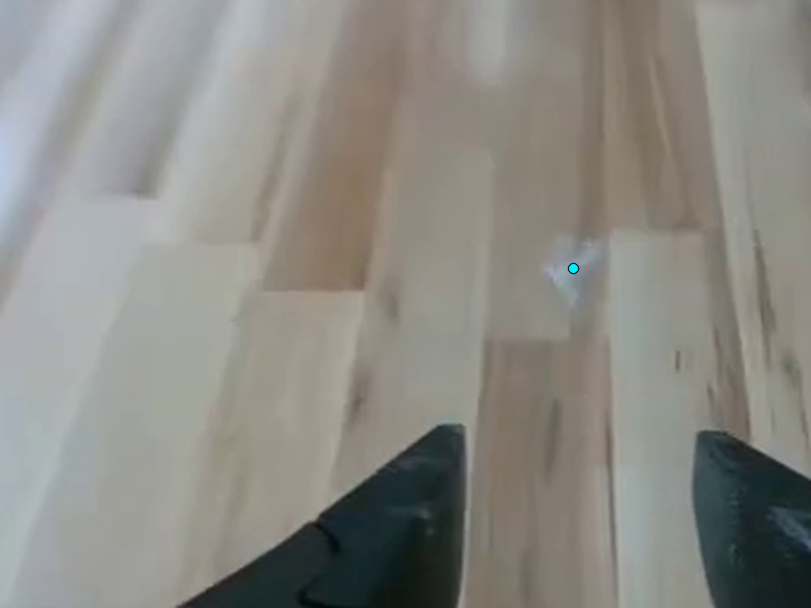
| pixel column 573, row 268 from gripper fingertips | 17.8 cm |
